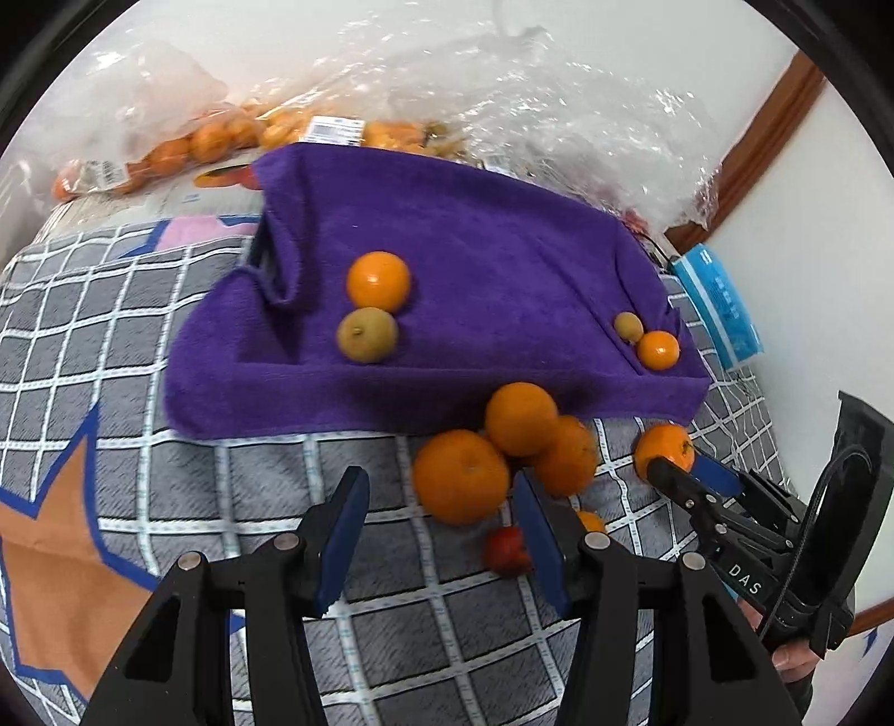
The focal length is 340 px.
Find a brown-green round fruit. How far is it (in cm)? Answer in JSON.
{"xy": [367, 334], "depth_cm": 14.7}
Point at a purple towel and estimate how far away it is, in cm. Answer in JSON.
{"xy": [523, 276], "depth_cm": 24.3}
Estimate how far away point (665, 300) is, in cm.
26.0
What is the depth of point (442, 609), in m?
0.125
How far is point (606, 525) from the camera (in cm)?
17.1
